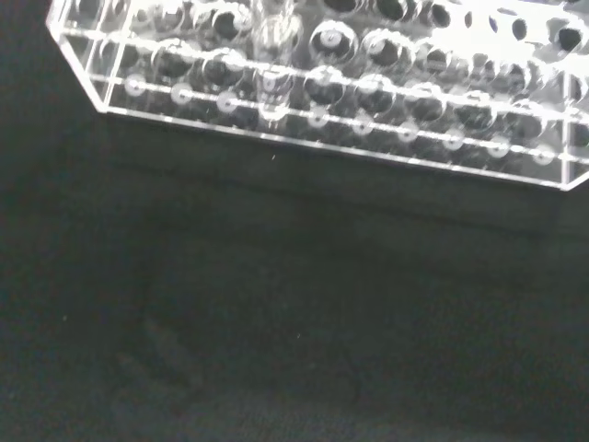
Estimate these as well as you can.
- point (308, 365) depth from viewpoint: 26.4 cm
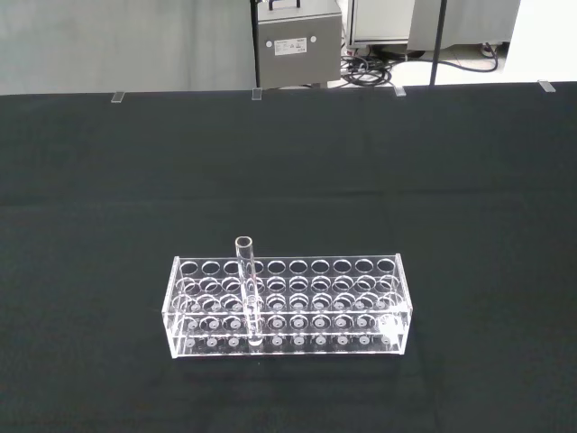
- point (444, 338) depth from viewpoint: 61.3 cm
